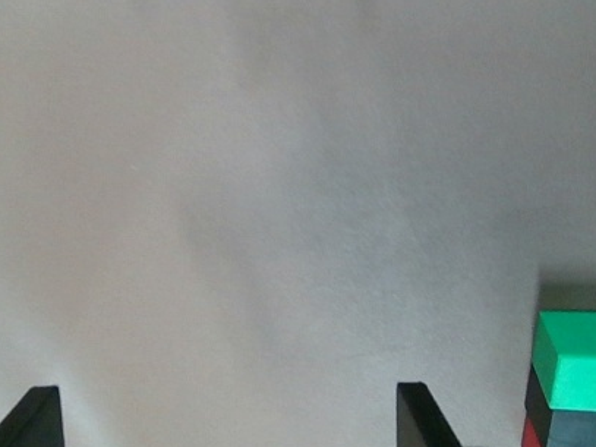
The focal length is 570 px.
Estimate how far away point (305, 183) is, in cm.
27.8
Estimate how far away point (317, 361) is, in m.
0.321
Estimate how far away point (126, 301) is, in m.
0.318
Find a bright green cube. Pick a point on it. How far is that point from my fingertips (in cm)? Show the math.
Where the fingertips would meet: pixel (230, 393), depth ≈ 16.4 cm
Bright green cube: pixel (583, 359), depth ≈ 25.4 cm
Ahead = object depth − fingertip depth = 25.4 − 16.4 = 9.0 cm
Right of the fingertips ≈ 15.4 cm
Down from the fingertips ≈ 1.8 cm
Total distance = √(ahead² + right² + down²) = √(9.0² + 15.4² + 1.8²) = 17.9 cm
